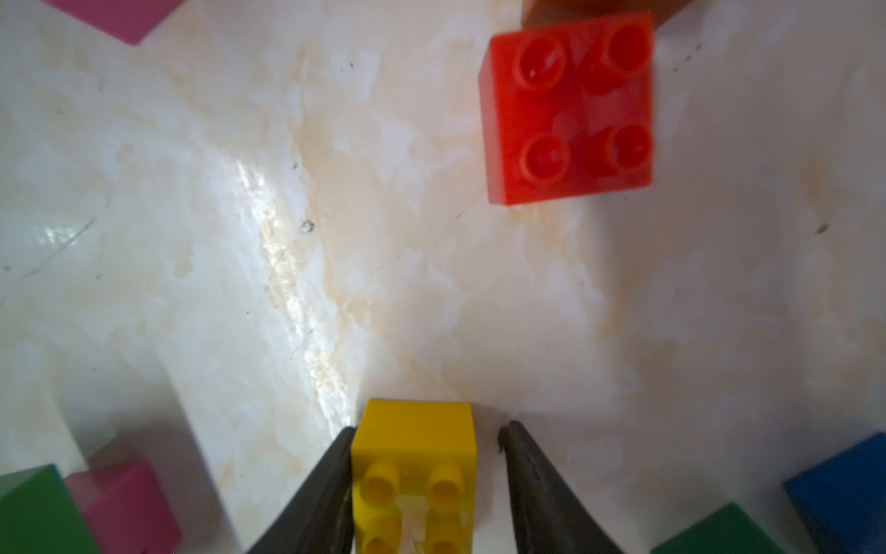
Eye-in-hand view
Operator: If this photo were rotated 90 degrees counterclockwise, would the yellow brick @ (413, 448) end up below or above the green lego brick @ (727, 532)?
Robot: below
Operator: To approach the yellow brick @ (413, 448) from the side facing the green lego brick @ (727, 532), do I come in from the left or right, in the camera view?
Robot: right
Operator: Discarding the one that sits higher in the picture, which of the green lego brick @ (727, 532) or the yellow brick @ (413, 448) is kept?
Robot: the green lego brick
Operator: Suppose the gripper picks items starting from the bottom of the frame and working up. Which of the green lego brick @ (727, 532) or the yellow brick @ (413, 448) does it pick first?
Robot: the green lego brick
